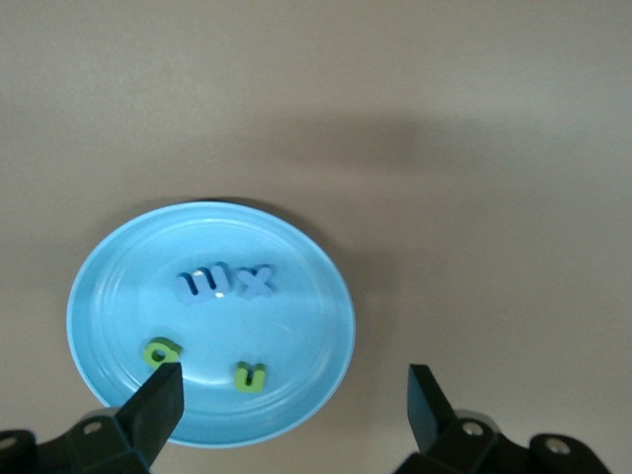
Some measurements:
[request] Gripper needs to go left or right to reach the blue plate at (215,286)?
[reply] I'd say left.
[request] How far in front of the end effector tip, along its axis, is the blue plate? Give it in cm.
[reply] Roughly 11.9 centimetres ahead of the tips.
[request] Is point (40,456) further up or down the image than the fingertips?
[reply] Point (40,456) is further down in the image.
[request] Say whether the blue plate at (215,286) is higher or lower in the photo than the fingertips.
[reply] In the photo, the blue plate at (215,286) appears higher than the fingertips.
